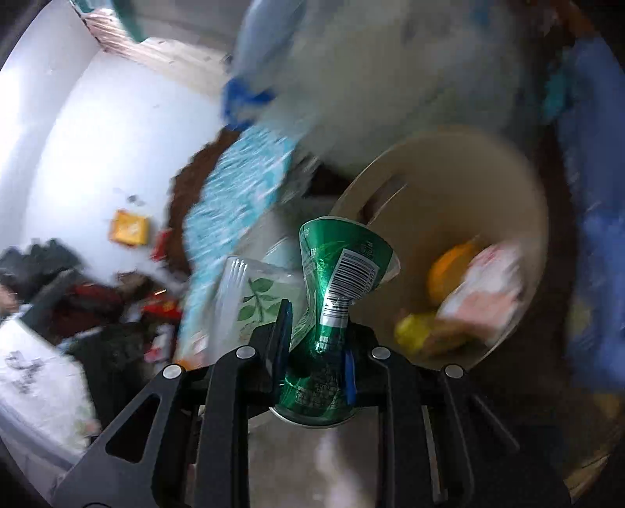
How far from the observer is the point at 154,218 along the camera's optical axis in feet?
6.941

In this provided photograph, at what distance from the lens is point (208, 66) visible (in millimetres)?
1300

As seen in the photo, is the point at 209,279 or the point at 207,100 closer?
the point at 209,279

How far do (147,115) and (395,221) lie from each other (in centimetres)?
273.5

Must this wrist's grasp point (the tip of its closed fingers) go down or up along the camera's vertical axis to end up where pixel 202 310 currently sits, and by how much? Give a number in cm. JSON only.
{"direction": "down", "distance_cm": 13.6}

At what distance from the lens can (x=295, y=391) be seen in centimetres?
8.9

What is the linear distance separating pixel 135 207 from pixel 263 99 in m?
2.572

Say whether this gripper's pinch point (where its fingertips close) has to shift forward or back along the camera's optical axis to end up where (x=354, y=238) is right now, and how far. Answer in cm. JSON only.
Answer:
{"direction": "back", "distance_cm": 2.3}

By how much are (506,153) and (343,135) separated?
20.9 cm

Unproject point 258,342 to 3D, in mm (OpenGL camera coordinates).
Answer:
(-22, -36, -90)

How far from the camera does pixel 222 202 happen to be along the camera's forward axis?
182.2 cm

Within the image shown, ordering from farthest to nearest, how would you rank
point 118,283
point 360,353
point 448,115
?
point 118,283 → point 448,115 → point 360,353

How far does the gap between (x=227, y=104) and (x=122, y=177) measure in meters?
2.558

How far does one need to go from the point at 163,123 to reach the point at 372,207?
2600 millimetres

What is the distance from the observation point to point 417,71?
129mm

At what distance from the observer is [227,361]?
0.238 feet

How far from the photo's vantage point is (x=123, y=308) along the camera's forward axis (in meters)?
1.742

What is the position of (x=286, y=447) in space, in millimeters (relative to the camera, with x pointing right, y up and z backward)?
(-21, -155, -146)

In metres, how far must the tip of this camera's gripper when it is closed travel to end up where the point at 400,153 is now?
0.178

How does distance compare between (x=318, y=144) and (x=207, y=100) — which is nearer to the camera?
(x=318, y=144)

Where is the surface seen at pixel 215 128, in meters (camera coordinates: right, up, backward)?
(-0.993, 1.262, -2.087)

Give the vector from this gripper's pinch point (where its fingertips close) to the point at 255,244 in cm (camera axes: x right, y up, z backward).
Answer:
(-11.4, 5.3, -33.7)

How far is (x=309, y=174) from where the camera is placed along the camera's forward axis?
53.7 centimetres

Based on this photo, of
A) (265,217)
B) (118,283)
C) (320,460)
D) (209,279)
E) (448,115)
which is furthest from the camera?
(118,283)

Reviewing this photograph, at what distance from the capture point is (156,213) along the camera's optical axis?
2.114m

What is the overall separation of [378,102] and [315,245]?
16.3 cm

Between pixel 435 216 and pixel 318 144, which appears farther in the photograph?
pixel 318 144
